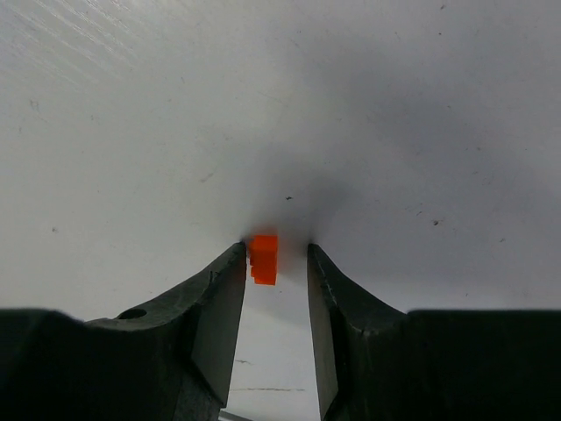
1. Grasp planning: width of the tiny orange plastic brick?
Roughly 0.012m.
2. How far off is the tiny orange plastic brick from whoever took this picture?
Depth: 0.151m.
